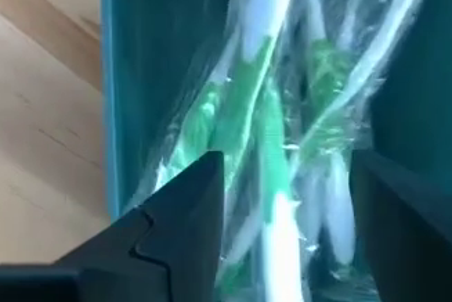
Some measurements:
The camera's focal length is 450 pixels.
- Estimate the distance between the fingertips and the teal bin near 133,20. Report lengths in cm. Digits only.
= 11.2
